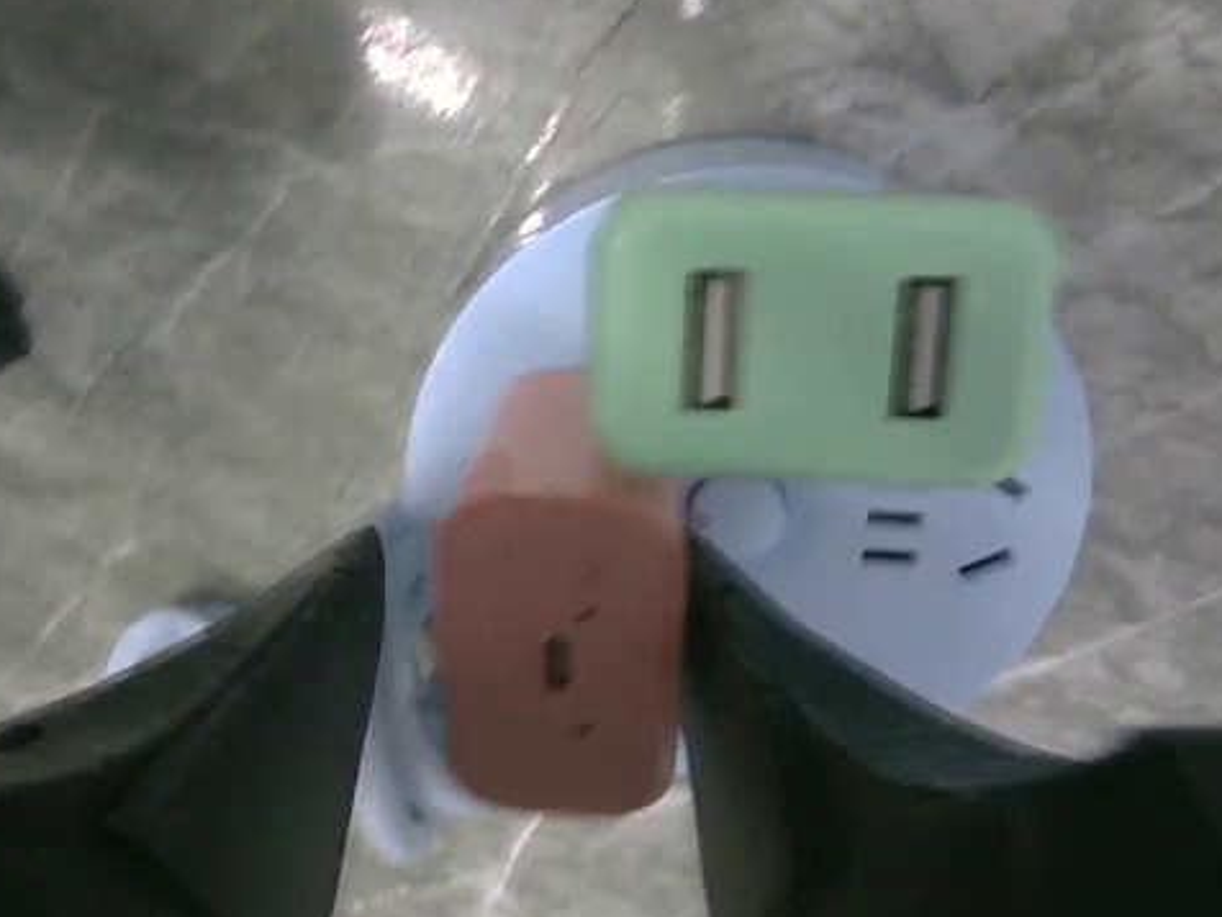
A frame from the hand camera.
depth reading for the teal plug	8.2 centimetres
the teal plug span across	2.3 centimetres
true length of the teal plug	3.6 centimetres
